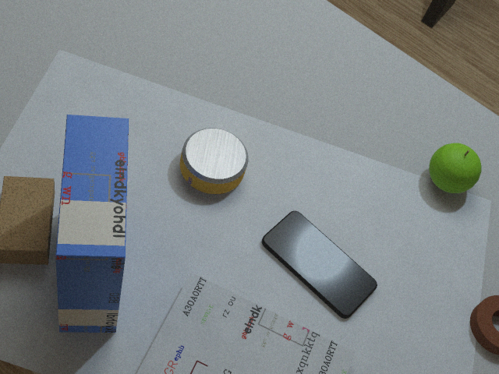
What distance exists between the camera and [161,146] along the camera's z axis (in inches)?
38.32

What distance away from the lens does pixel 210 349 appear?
2.692 feet

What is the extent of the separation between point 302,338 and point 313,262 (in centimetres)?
10.7

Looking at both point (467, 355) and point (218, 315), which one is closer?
point (218, 315)

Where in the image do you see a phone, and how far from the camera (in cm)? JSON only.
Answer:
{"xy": [320, 264], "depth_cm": 91.8}

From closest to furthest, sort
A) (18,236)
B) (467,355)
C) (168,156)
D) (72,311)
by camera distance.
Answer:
(72,311) → (18,236) → (467,355) → (168,156)

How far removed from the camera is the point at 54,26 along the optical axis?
104.5 centimetres

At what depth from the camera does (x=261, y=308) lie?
0.859m

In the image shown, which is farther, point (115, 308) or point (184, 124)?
point (184, 124)

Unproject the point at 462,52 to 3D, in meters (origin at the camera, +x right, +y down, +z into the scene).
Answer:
(0.590, -0.372, 2.061)

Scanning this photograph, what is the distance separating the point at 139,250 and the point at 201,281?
88mm

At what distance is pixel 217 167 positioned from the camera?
3.053ft

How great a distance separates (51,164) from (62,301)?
0.237 metres

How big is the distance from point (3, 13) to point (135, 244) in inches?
15.78

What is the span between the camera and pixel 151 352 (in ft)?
2.643

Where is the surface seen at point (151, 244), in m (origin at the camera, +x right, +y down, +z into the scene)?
(-0.118, 0.069, 0.896)

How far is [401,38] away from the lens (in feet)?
6.701

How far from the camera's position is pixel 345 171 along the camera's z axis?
1.011 meters
